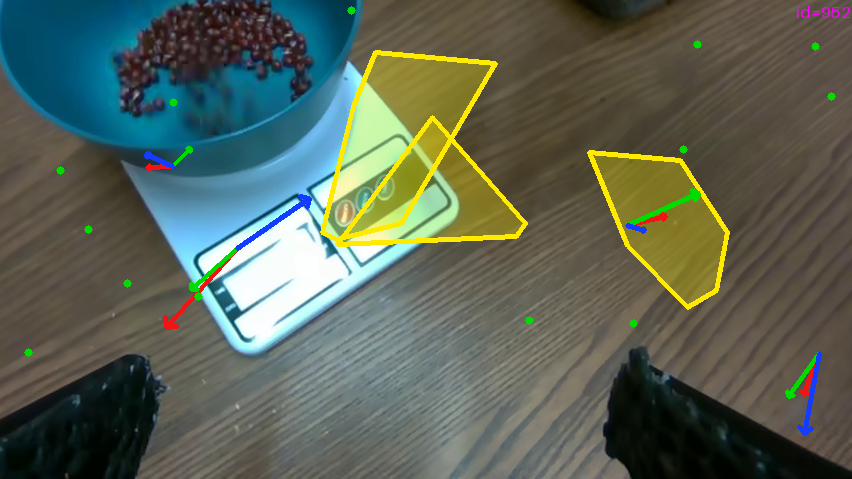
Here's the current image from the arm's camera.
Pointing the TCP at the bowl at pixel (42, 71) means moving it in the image up.
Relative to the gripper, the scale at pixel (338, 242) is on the left.
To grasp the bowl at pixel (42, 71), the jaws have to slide left.
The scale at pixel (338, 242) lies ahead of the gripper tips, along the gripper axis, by 16.7 centimeters.
